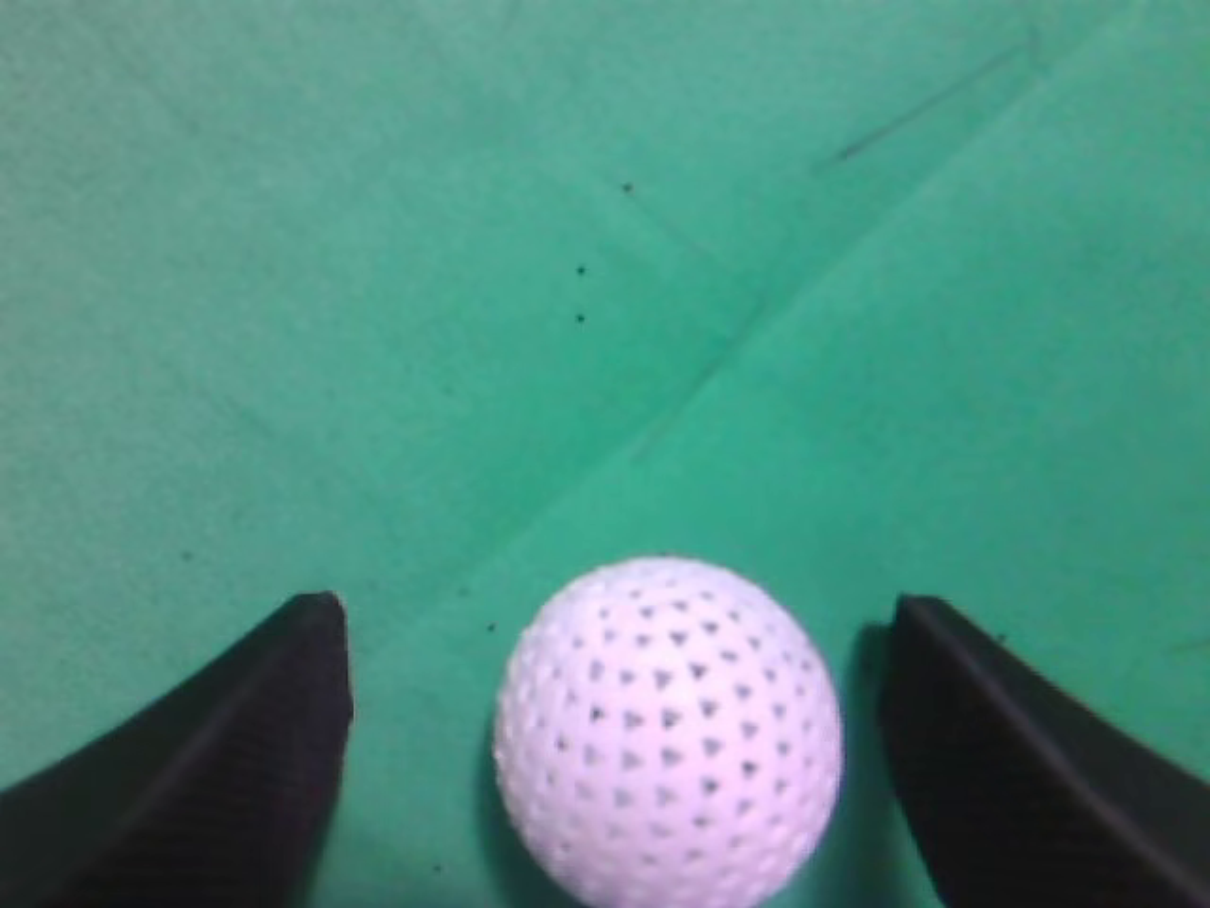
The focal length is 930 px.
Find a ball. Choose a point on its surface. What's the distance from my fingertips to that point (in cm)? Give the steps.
Where the fingertips would meet: pixel (622, 667), depth: about 12.0 cm
Ball: pixel (666, 746), depth: about 9.4 cm
Ahead = object depth - fingertip depth = 9.4 - 12.0 = -2.6 cm
Right of the fingertips: about 0.4 cm
Down from the fingertips: about 0.1 cm
Total distance = sqrt(ahead^2 + right^2 + down^2) = sqrt((-2.6)^2 + 0.4^2 + 0.1^2) = 2.6 cm
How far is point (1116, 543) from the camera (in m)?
0.134
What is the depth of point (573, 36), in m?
0.119
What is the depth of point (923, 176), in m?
0.125
